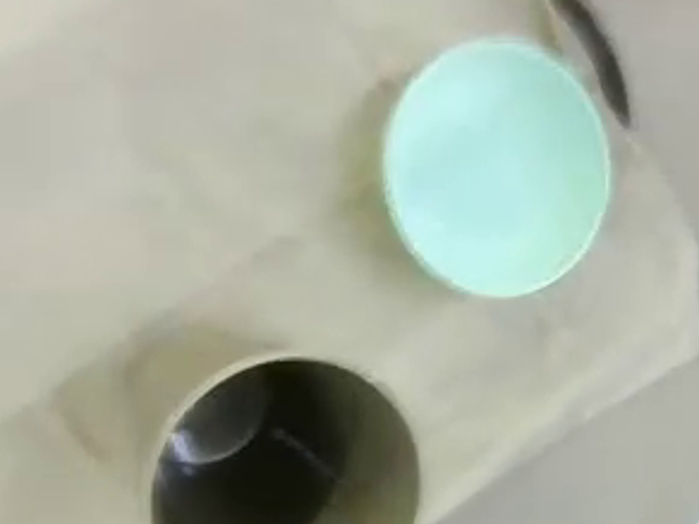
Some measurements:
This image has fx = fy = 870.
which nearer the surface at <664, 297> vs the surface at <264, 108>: The surface at <264, 108>
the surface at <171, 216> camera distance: 38.5cm
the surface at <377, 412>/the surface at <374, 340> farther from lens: The surface at <374, 340>
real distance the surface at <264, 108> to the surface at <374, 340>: 12.3cm
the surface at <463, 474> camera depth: 41.9cm
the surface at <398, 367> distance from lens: 42.2cm
